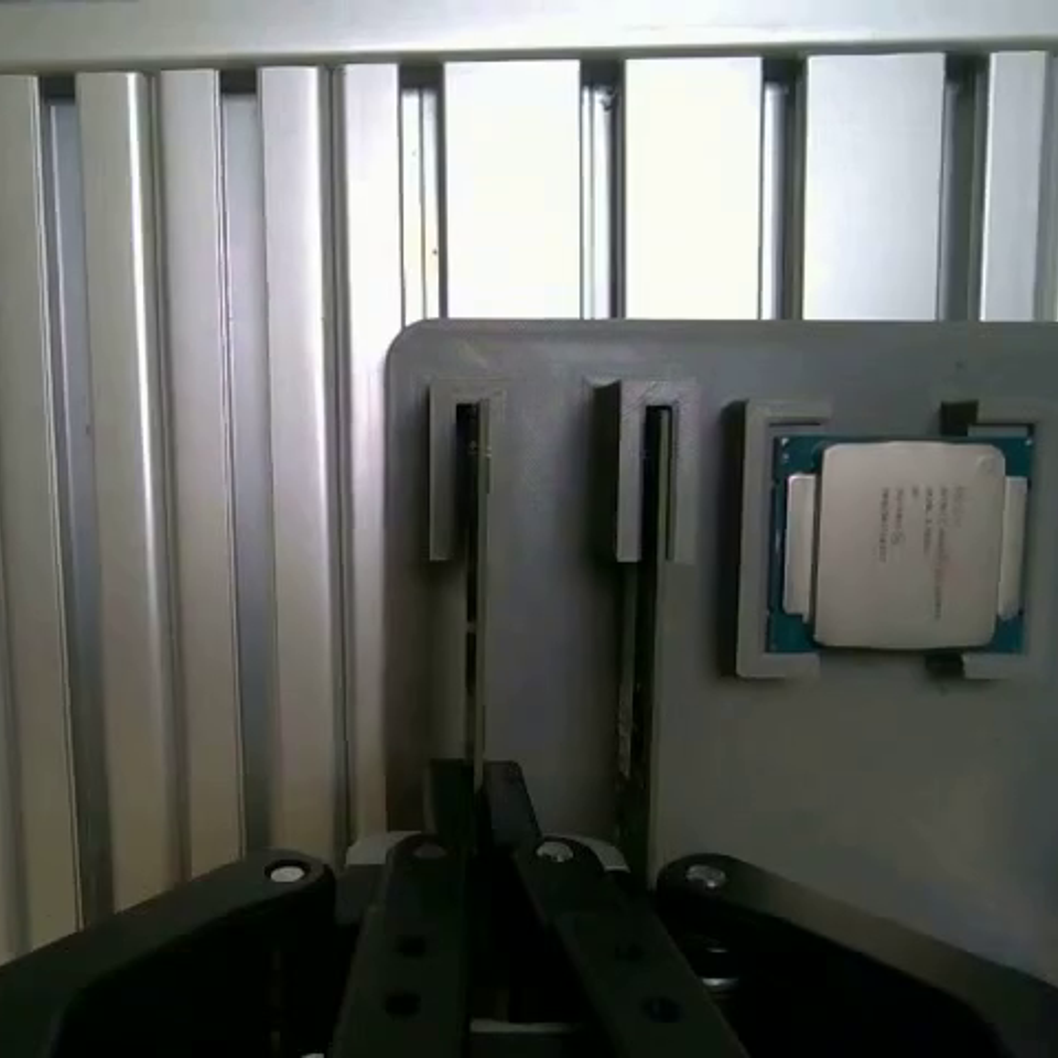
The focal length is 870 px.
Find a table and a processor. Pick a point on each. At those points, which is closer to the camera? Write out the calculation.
Table: at (29, 549), depth: about 19.8 cm
Processor: at (900, 541), depth: about 17.3 cm
Depths: 17.3 < 19.8
Closer: processor
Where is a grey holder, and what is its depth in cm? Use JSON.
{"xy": [845, 750], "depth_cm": 19.1}
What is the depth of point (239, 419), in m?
0.197
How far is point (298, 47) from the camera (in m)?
0.189
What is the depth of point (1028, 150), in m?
0.189
